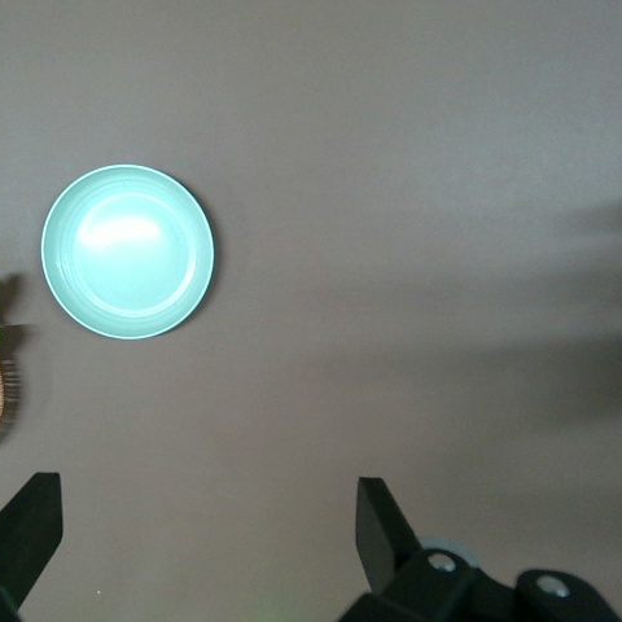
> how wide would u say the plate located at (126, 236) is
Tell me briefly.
The plate located at (126, 236): about 0.196 meters.
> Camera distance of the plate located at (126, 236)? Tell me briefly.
Somewhere near 0.587 meters.
